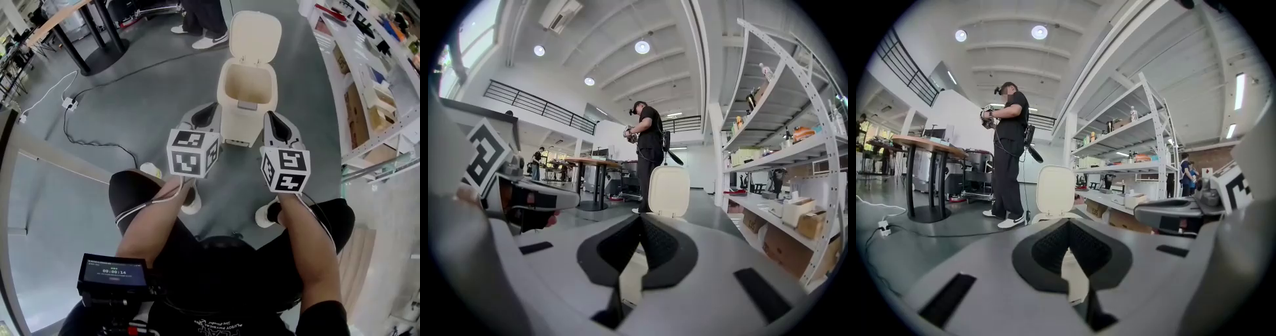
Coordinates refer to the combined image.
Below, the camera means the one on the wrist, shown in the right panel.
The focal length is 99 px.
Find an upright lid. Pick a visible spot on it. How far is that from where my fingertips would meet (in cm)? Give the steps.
Where the fingertips would meet: pixel (1074, 214), depth ≈ 11.0 cm
Upright lid: pixel (1055, 190), depth ≈ 46.1 cm
Ahead = object depth − fingertip depth = 46.1 − 11.0 = 35.1 cm
Right of the fingertips ≈ -6.6 cm
Down from the fingertips ≈ 5.1 cm
Distance = √(ahead² + right² + down²) = √(35.1² + (-6.6)² + 5.1²) = 36.1 cm
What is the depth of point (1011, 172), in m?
0.91
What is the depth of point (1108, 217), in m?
1.30
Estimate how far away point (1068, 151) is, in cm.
226.1
